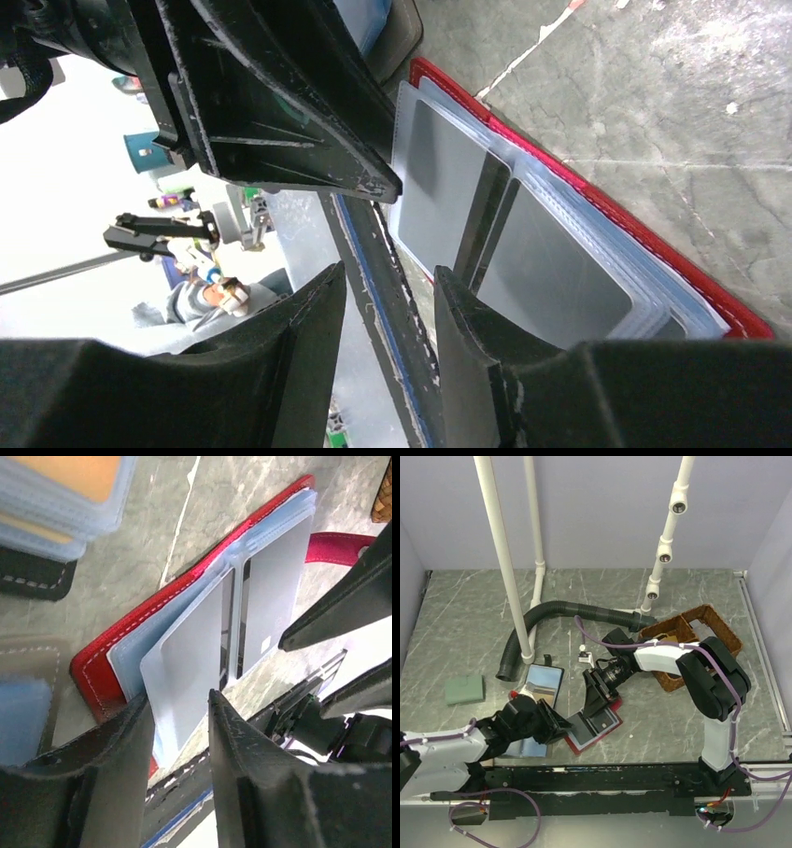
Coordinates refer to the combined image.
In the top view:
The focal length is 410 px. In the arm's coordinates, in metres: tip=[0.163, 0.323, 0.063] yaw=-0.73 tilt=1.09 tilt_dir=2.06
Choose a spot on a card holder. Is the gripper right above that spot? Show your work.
Card holder: at (654, 250)
Spot straight below the gripper: (477, 242)
Gap right in the picture: about 0.060 m
Gap up in the picture: about 0.030 m
Picture right, in the arm's axes = (cos(yaw), sin(yaw)) = (cos(-0.73), sin(-0.73)) = (0.745, -0.667)
Picture up, in the arm's axes = (-sin(yaw), cos(yaw)) = (0.667, 0.745)
Move = gap right * picture right + gap up * picture up = 0.060 * (0.745, -0.667) + 0.030 * (0.667, 0.745) = (0.065, -0.018) m
Goal = tip + move = (0.163, 0.323) + (0.065, -0.018) = (0.228, 0.305) m
Distance to move = sqrt(0.065^2 + (-0.018)^2) = 0.067 m
Lined up (within 0.02 m)? 0.067 >= 0.02, so no
